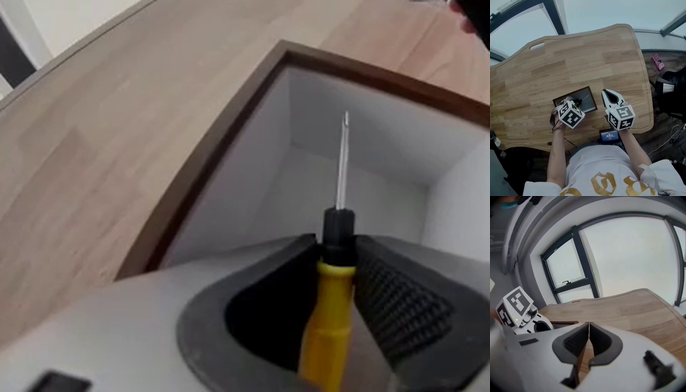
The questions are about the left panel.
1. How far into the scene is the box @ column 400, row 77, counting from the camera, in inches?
approximately 3.2 in
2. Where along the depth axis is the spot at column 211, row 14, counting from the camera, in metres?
approximately 0.279 m
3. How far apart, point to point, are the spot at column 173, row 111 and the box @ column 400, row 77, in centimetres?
approximately 19.9 cm
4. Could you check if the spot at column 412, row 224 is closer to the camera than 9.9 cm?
no
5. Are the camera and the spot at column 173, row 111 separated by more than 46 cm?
no
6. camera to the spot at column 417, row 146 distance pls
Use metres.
approximately 0.109 m
